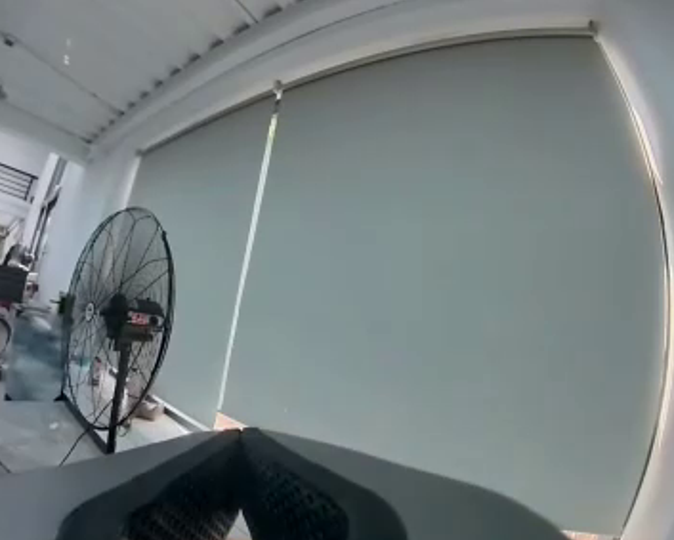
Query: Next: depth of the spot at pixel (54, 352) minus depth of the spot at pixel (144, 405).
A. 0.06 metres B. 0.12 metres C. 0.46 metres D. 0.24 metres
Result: D. 0.24 metres
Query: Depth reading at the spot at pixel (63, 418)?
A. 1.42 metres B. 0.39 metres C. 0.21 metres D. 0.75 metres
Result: A. 1.42 metres
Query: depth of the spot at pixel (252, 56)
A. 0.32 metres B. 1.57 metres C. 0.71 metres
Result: B. 1.57 metres
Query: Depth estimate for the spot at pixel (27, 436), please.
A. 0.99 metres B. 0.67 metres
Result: A. 0.99 metres
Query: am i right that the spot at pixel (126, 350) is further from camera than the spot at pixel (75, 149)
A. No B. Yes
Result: A. No
